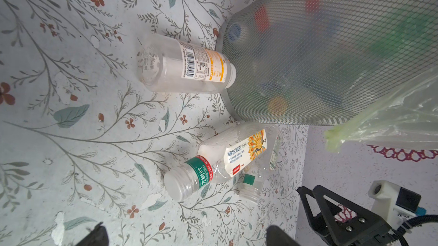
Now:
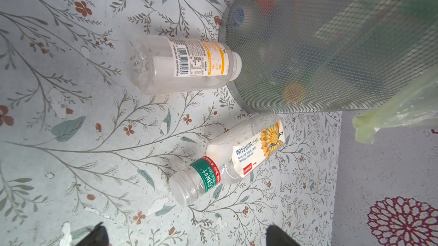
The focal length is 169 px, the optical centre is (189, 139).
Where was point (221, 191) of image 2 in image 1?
[208, 190]
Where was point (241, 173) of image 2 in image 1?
[230, 173]
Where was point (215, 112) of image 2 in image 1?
[208, 116]
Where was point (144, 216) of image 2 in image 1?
[137, 210]
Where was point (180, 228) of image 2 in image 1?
[169, 224]
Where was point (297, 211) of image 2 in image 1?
[269, 213]
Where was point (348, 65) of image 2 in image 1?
[324, 87]
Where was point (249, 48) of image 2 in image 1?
[244, 61]
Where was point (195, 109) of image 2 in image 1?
[191, 111]
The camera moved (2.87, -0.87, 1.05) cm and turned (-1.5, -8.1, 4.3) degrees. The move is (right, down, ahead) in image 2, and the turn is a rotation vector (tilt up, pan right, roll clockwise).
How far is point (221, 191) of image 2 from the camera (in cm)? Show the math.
In image 1: (208, 190)
Lens distortion: small
With the camera's turn undone = (208, 190) rotated by (1.5, 8.1, -4.3) degrees = (236, 184)
Parallax in x = 236 − 221 = 15 px
Pixels from centre = 236 − 189 = 47 px
Depth = (focal length × move right − pixels from centre × move ahead) ÷ parallax = (169 × 2.87 − 47 × 1.05) ÷ 15 = (485.03 − 49.35) ÷ 15 = 435.68 ÷ 15 = 29.0 cm
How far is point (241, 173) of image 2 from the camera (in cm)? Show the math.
In image 1: (230, 173)
Lens distortion: small
With the camera's turn undone = (230, 173) rotated by (1.5, 8.1, -4.3) degrees = (259, 166)
Parallax in x = 259 − 241 = 18 px
Pixels from centre = 259 − 189 = 70 px
Depth = (focal length × move right − pixels from centre × move ahead) ÷ parallax = (169 × 2.87 − 70 × 1.05) ÷ 18 = (485.03 − 73.5) ÷ 18 = 411.53 ÷ 18 = 22.9 cm
